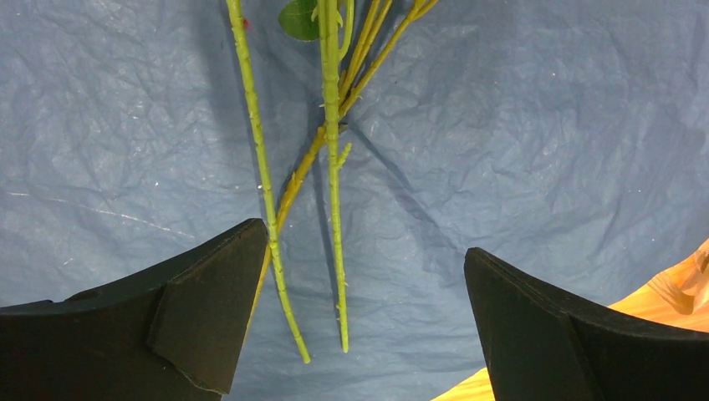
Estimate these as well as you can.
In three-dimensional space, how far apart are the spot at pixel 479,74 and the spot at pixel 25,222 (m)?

Approx. 0.256 metres.

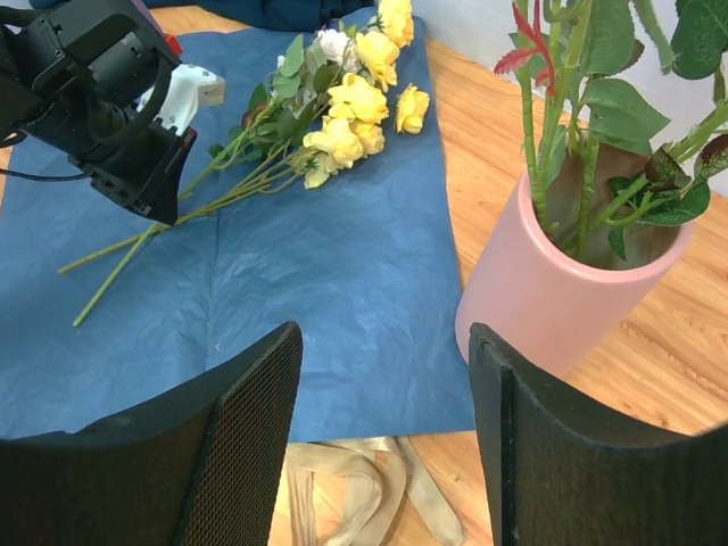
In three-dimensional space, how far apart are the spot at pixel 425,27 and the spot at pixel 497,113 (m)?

Approx. 0.157 metres.

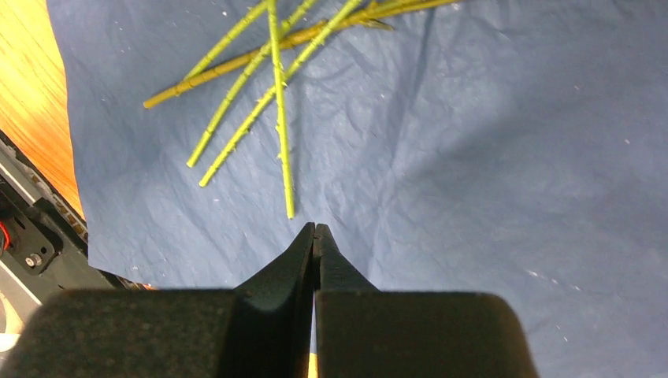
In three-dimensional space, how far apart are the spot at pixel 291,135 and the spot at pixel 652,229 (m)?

Approx. 0.208 metres.

